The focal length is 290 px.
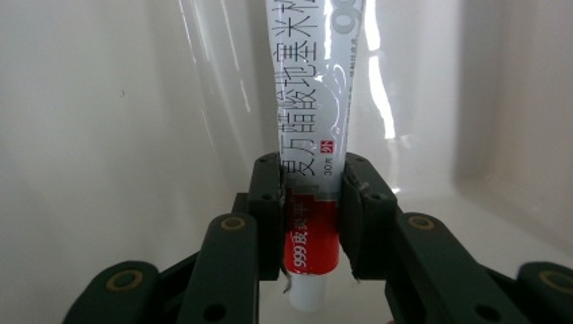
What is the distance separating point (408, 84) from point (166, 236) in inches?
6.51

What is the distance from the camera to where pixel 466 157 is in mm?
159

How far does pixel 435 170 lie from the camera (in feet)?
0.533

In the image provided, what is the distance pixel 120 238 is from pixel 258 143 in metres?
0.108

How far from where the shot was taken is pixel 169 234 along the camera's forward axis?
183 mm

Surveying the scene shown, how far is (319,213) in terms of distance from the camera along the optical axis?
0.311 feet

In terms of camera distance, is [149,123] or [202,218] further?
[202,218]

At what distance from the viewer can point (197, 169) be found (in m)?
0.167

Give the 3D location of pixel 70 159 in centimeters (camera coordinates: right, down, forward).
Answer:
(-12.1, -0.1, 16.4)

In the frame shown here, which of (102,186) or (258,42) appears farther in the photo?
(102,186)

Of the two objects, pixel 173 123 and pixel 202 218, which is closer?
pixel 173 123

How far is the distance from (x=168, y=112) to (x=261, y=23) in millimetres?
65

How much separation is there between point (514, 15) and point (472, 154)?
0.223ft

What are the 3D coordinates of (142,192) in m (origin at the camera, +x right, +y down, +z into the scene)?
(-0.083, 0.018, 0.170)

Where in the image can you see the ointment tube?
[318, 135]

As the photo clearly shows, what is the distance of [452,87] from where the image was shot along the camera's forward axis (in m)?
0.147

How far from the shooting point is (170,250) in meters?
0.188

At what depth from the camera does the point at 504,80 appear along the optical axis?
0.473 feet
